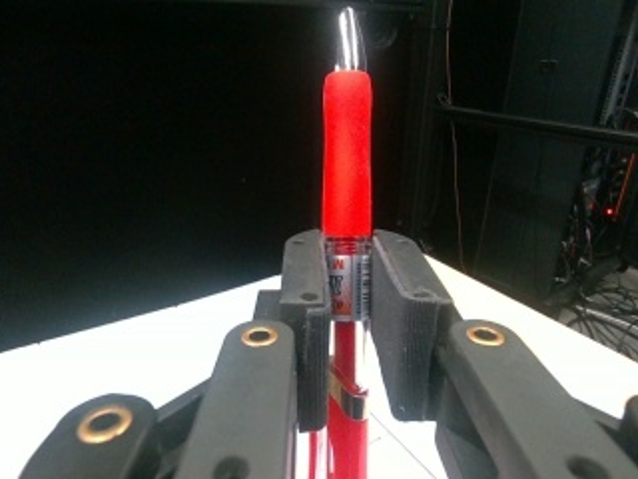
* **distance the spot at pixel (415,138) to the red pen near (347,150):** 138 centimeters
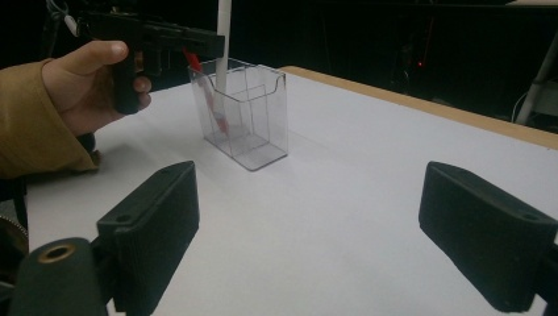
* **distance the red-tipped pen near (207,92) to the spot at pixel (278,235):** 19 centimeters
